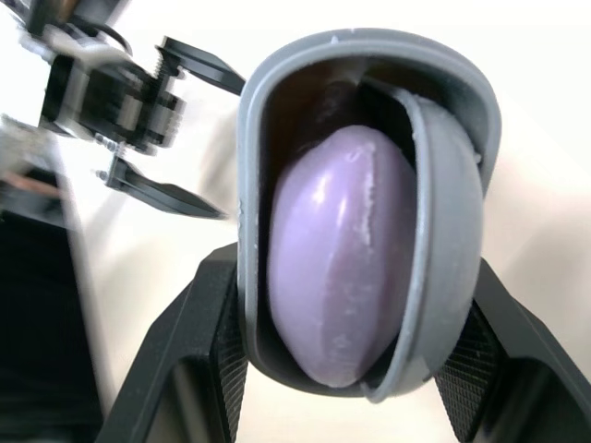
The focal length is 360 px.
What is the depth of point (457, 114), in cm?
6.3
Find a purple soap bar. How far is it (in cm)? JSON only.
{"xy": [342, 245], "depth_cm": 5.3}
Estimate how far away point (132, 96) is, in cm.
22.4
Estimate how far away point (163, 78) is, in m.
0.24
